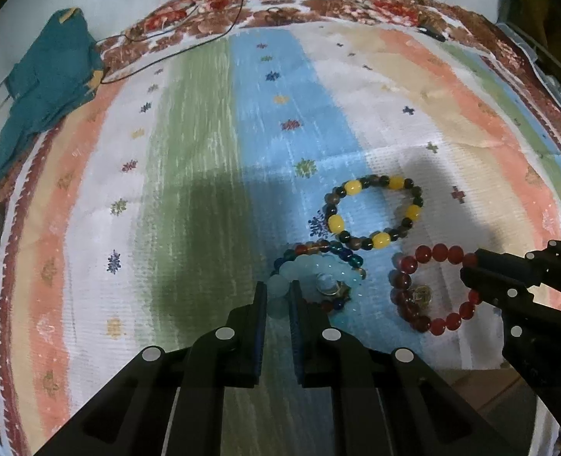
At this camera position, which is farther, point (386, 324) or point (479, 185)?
point (479, 185)

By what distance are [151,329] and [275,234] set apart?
12.4cm

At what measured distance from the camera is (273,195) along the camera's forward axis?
199 mm

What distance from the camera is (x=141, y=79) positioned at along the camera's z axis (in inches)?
12.69

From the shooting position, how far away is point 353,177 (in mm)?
199

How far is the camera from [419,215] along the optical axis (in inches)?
6.97

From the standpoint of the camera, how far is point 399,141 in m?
0.212

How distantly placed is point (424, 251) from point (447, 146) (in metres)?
0.142

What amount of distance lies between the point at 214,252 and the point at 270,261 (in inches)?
1.74

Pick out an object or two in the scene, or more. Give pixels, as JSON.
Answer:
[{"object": "pale blue bead bracelet", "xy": [314, 268]}, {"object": "thin cable", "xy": [181, 51]}, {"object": "red bracelet", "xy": [433, 253]}, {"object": "yellow-and-dark bead bracelet", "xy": [375, 212]}, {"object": "multicoloured bead bracelet", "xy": [325, 247]}]

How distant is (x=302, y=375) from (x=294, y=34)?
0.513m

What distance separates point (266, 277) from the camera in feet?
0.557

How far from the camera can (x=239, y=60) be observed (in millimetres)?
306

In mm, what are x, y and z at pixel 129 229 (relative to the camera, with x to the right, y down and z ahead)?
(-142, 1, 190)

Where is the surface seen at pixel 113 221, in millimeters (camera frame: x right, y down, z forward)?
(-167, -7, 195)

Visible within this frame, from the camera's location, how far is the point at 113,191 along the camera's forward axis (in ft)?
0.695

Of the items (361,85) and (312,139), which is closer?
(312,139)

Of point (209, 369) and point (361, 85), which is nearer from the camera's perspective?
point (209, 369)
